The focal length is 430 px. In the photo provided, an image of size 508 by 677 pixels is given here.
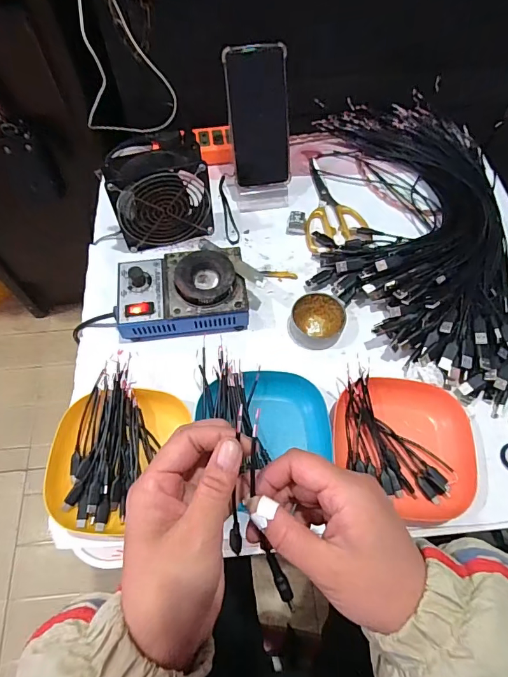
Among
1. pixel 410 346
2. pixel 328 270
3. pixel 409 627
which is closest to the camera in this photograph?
pixel 409 627

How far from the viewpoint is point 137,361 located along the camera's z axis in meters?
0.502

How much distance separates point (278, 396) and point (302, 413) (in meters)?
0.032

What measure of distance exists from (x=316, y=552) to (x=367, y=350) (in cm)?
30.7

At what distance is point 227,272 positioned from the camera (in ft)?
1.585

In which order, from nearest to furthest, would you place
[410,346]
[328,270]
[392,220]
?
[410,346]
[328,270]
[392,220]

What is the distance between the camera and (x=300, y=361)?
504mm

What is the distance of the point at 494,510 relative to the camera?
420mm

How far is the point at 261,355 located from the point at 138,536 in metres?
0.294

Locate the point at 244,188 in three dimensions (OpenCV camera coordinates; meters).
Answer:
(-0.014, -0.212, 0.602)

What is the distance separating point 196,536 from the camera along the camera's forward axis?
232 mm

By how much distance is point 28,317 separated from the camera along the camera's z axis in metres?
1.107

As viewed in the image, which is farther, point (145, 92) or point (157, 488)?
point (145, 92)

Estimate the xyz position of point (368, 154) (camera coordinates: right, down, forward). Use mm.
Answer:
(175, -280, 651)

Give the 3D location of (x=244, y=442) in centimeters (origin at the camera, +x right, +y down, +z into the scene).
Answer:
(-0.6, 6.4, 26.3)

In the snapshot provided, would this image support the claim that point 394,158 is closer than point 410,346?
No

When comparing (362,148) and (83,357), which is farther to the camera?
(362,148)

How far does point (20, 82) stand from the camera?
589mm

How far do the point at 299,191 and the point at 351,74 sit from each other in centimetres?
19.3

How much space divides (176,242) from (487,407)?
1.417ft

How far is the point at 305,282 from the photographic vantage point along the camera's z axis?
0.545 m

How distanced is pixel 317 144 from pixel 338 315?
318mm

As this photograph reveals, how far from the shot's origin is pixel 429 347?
0.476 meters
